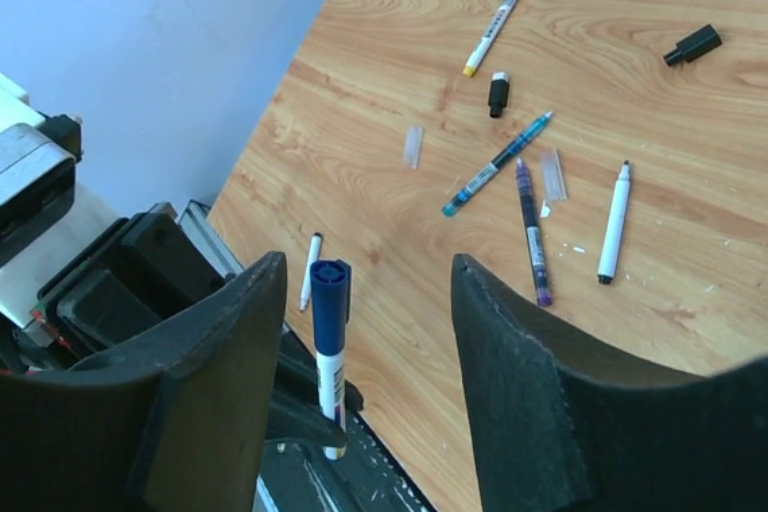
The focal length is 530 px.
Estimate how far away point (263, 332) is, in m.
0.114
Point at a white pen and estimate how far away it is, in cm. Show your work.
Location: (623, 185)
Endpoints: (604, 284), (628, 161)
Apparent span = √((628 − 604)² + (284 − 161)²) = 125 px
True span ≈ 8.6 cm
Depth = focal length × true span / apparent span = 530 × 8.6 / 125 = 36.5 cm
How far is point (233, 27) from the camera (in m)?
0.754
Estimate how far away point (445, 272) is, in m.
0.438
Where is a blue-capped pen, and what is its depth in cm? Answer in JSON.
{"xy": [329, 275], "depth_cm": 15.8}
